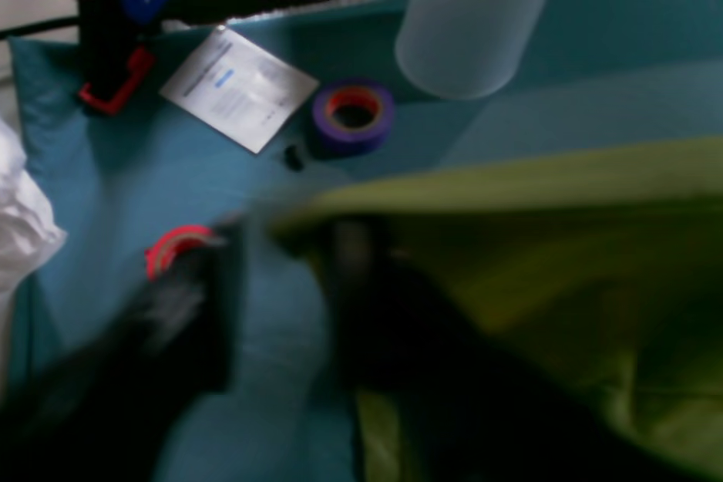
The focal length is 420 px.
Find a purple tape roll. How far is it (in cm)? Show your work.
Location: (351, 102)
Edge pixels: (314, 123), (394, 109)
Size in pixels = sqrt((394 - 314)^2 + (123 - 109)^2) = 81 px
True size ≈ 5.3 cm
Depth = focal length * true size / size in pixels = 420 * 5.3 / 81 = 27.5 cm
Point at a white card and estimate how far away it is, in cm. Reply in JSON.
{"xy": [235, 85], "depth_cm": 30.4}
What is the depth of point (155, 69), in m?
0.314
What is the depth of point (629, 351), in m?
0.204
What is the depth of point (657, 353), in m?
0.204
